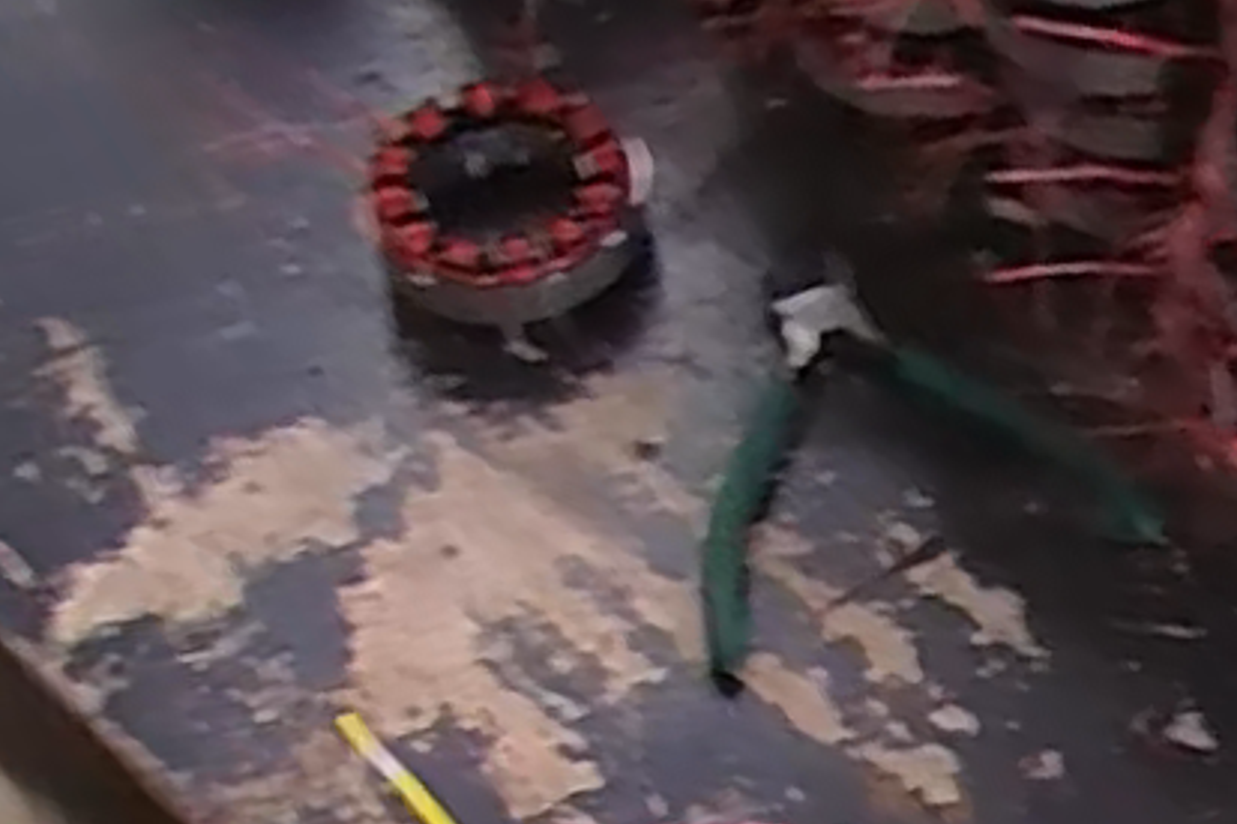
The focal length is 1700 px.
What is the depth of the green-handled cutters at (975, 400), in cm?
51.0
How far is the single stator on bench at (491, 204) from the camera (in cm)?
55.7
